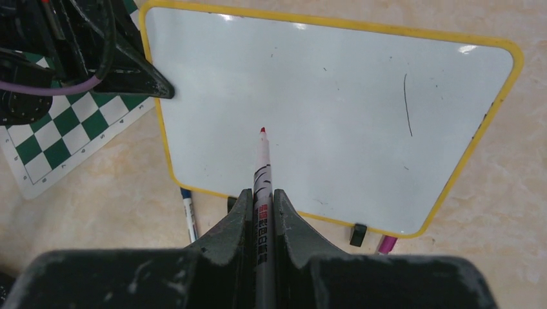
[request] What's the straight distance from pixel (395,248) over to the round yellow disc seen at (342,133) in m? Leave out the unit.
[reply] not in the image
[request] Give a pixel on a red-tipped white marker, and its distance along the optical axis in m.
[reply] (262,167), 0.153 metres
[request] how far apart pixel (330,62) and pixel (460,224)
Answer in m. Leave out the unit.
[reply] 0.256
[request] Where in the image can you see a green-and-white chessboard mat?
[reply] (58,135)
